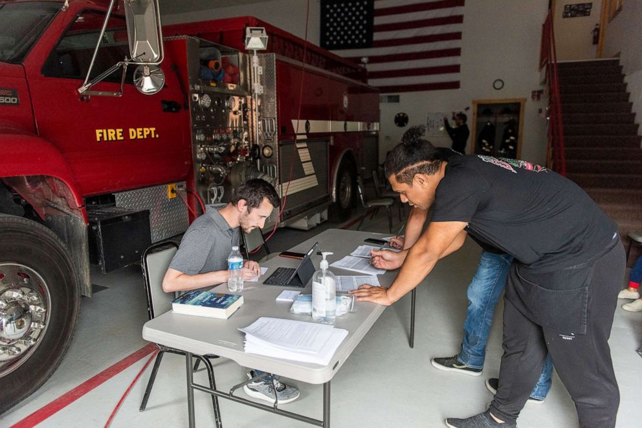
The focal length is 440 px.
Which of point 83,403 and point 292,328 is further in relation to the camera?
point 83,403

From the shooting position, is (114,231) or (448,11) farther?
(448,11)

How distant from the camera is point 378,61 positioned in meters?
10.8

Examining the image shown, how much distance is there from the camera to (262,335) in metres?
1.44

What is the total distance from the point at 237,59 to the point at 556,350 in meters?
3.42

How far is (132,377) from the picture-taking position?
7.93 feet

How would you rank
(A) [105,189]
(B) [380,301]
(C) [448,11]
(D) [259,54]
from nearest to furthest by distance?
1. (B) [380,301]
2. (A) [105,189]
3. (D) [259,54]
4. (C) [448,11]

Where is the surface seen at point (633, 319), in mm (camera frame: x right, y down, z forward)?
(2275, 769, 3182)

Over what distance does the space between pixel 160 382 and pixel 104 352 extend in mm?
587

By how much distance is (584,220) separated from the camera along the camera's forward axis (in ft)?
5.45

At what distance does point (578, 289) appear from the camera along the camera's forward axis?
5.39ft

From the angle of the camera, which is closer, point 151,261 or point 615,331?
point 151,261

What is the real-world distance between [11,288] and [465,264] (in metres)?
3.86

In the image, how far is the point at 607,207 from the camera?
510 centimetres

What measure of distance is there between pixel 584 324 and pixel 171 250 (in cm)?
178

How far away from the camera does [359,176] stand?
6.48 m

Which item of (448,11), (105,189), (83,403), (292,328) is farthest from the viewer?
(448,11)

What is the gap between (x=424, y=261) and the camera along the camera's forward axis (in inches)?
68.5

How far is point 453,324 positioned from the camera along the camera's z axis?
314 cm

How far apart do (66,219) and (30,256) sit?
398 millimetres

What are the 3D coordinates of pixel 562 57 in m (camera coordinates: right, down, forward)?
(5.69, -3.68, 10.30)

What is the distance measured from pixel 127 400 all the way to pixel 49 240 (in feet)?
2.96

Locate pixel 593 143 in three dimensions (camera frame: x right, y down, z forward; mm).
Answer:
(4123, -1074, 6629)
